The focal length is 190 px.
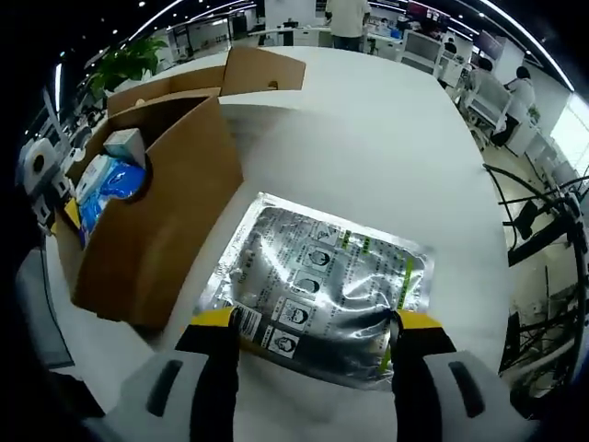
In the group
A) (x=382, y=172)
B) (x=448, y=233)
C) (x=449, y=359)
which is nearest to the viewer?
(x=449, y=359)

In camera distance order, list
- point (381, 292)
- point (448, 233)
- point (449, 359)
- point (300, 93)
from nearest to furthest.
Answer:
point (449, 359) → point (381, 292) → point (448, 233) → point (300, 93)

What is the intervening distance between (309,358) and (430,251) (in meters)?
0.127

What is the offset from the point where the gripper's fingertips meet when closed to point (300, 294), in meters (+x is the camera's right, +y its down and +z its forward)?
(-0.017, -0.008, -0.001)

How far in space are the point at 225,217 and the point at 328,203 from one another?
8.8 centimetres

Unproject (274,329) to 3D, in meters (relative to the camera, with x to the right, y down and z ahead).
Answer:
(-0.023, 0.069, 0.114)

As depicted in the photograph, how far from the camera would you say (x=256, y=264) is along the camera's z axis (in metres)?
0.136

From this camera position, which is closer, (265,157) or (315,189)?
(315,189)

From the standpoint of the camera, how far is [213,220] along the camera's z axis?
147 millimetres

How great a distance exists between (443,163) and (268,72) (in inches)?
8.94

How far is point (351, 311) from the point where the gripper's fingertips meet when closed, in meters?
0.019

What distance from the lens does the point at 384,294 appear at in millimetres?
126

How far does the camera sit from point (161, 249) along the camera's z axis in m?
0.097

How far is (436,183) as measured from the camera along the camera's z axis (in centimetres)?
18.0

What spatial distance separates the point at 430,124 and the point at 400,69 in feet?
1.378

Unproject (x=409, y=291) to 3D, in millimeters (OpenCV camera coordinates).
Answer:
(76, 50, 126)

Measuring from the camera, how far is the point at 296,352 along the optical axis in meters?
0.107

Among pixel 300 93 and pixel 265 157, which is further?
pixel 300 93

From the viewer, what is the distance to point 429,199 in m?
0.168

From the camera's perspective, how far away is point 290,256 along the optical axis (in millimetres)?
139

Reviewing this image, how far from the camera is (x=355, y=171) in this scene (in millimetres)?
181

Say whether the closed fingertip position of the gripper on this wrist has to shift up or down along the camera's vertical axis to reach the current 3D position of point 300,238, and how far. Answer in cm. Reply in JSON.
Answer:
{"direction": "up", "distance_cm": 4.5}

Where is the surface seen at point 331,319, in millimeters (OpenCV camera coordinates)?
(15, 63, 118)

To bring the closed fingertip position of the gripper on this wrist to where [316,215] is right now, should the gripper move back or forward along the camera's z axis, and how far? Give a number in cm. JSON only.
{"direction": "forward", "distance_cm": 2.9}

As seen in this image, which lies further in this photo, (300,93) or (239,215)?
(300,93)

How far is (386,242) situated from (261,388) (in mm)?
143

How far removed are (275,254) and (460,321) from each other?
166mm
